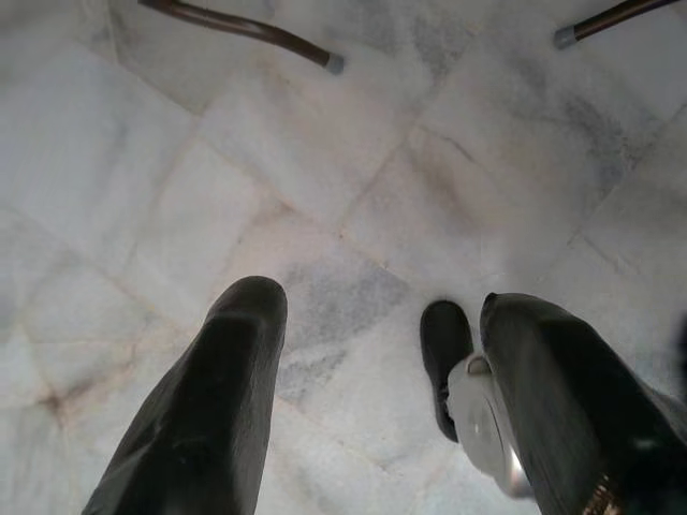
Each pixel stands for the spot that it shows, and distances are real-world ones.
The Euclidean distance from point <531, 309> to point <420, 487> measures 65.0cm.
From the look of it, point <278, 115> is 66.4cm from the camera.
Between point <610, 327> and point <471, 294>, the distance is 19.8cm.
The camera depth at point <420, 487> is 63.9cm.
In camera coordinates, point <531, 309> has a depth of 8.4cm.
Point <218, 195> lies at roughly 67.5cm from the camera.
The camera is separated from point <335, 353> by 65.6cm.
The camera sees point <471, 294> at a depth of 63.5cm.
